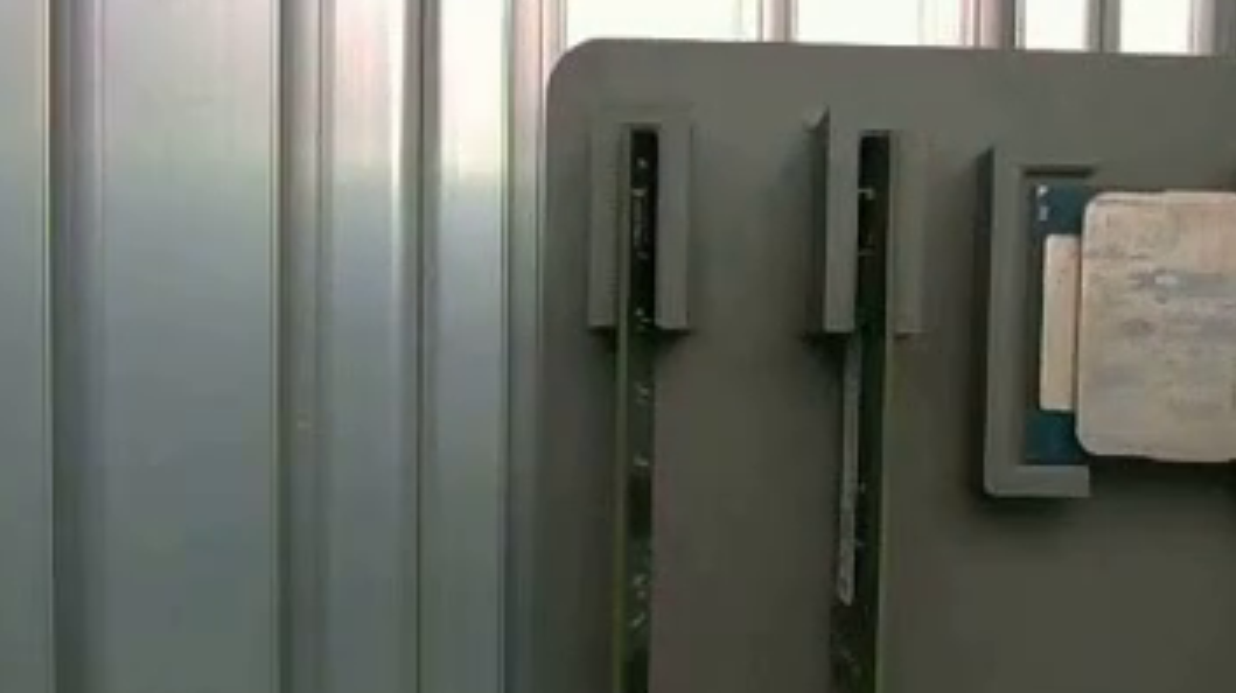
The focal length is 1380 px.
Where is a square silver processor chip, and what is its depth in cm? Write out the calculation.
Location: (1206, 288)
Edges: (1207, 194), (1207, 460)
Size in pixels = 460 - 194 = 266 px
Actual size ≈ 4.3 cm
Distance = focal length * actual size / size in pixels = 1380 * 4.3 / 266 = 22.3 cm
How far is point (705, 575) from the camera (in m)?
0.236
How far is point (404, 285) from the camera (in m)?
0.240
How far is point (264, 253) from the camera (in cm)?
24.0
